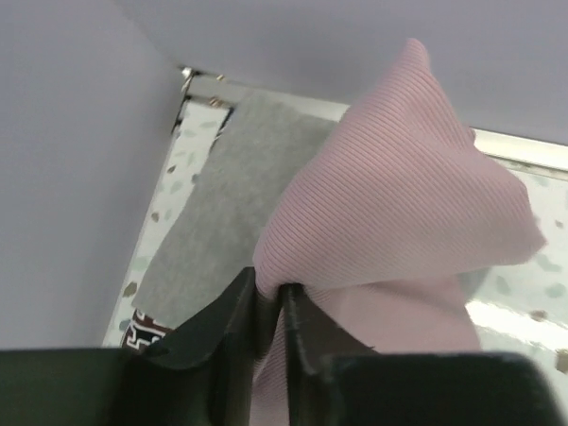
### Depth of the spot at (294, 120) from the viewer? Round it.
0.28m

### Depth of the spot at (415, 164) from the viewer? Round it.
0.12m

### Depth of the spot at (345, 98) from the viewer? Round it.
0.35m

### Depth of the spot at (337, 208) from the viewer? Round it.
0.12m

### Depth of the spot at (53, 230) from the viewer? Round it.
0.33m

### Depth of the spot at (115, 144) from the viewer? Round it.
0.37m

